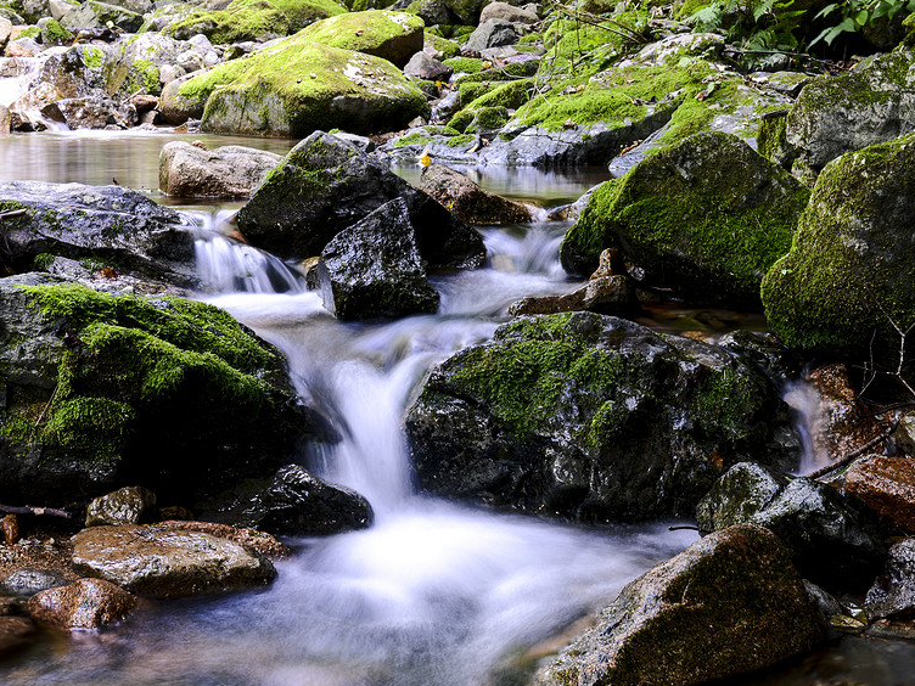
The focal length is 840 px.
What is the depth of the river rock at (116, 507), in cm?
457.4
